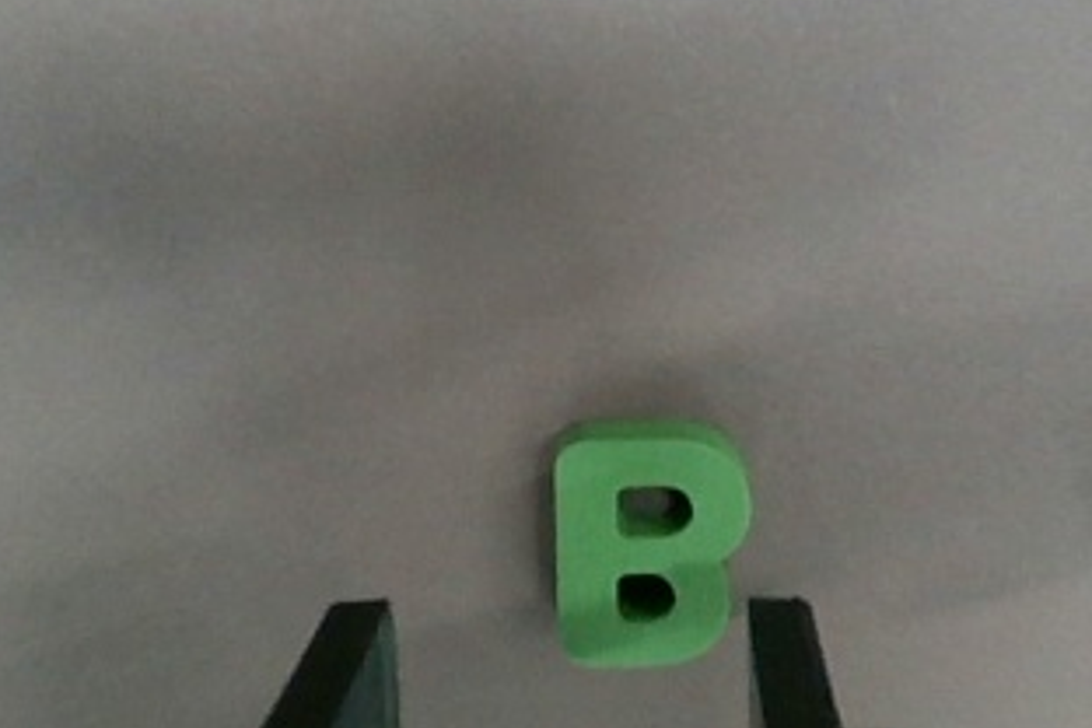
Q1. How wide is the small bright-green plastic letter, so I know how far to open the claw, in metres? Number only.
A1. 0.023

